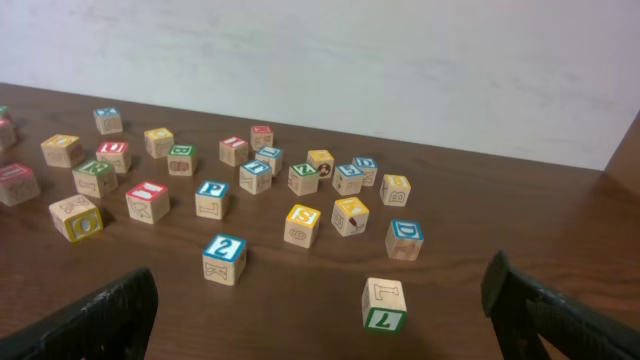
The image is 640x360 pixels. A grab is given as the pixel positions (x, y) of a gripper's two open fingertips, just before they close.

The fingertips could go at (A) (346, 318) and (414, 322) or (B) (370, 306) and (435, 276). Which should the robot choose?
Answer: A

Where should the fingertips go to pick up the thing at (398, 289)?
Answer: [[336, 304], [424, 329]]

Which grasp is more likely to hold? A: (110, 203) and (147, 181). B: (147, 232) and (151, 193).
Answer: B

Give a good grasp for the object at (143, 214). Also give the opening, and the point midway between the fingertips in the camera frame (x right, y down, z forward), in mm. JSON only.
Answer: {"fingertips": [[118, 205], [173, 223]], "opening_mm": 69, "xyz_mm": [-182, 38, 344]}

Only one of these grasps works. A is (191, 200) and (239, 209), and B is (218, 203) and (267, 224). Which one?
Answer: A

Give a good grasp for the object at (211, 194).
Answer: [[191, 205], [235, 207]]

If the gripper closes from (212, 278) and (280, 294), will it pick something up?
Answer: No

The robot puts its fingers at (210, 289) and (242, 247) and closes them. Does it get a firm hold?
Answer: Yes

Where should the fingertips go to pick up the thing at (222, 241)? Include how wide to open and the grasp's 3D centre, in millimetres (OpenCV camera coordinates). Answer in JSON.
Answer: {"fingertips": [[200, 258], [253, 274]], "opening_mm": 53, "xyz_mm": [-84, 81, 300]}

